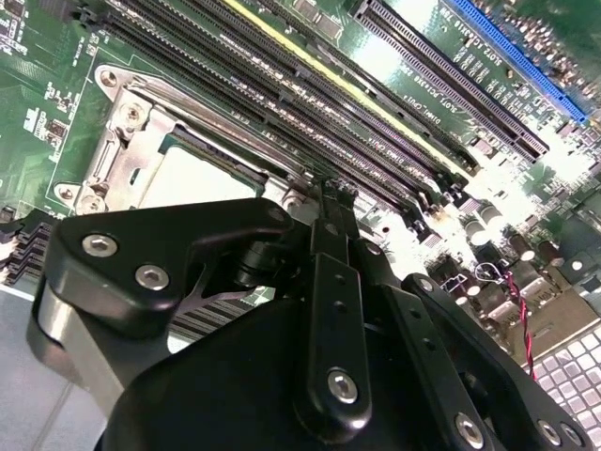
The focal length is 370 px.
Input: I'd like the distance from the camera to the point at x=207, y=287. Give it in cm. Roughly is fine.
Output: 10 cm.
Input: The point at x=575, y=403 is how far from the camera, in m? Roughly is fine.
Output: 0.15 m.
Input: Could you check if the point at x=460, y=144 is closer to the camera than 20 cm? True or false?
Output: True.
